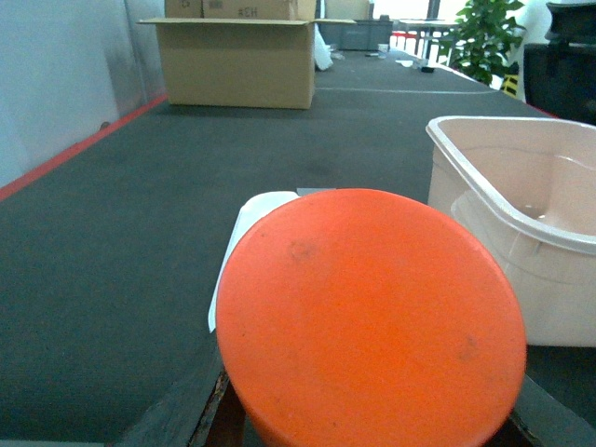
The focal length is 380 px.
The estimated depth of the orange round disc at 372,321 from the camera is 6.1 cm.
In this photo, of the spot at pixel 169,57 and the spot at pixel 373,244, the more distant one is the spot at pixel 169,57.
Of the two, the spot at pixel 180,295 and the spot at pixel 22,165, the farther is the spot at pixel 22,165.
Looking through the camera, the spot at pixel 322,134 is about 95.4 cm away.
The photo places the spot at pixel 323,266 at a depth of 6.4 cm.
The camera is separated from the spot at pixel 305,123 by 103.6 cm.
